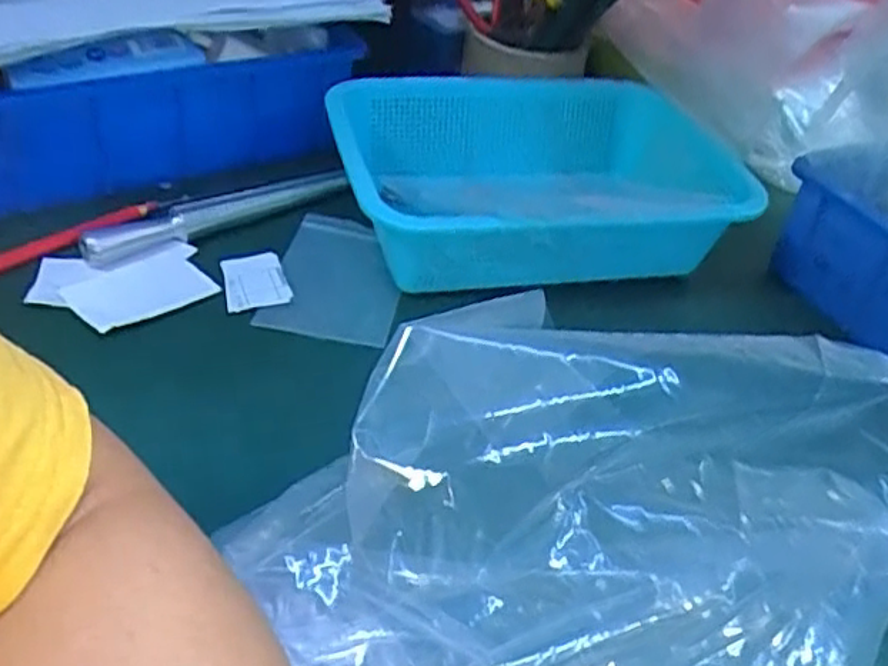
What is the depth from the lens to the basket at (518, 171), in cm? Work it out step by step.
Edges: (349, 186), (764, 186)
Actual span across the view ≈ 29.7 cm
Span in pixels = 764 - 349 = 415 px
Focal length ≈ 820 px
Distance from the camera = focal length × actual span / span in pixels = 820 × 29.7 / 415 = 58.7 cm
